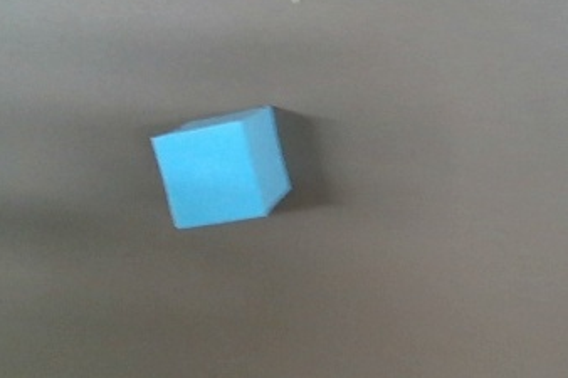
Range to the blue block seen at x=220, y=163?
Measured from the camera, the blue block seen at x=220, y=163 is 38.7 cm away.
is the blue block seen at x=220, y=163 over 10 cm wide
No.
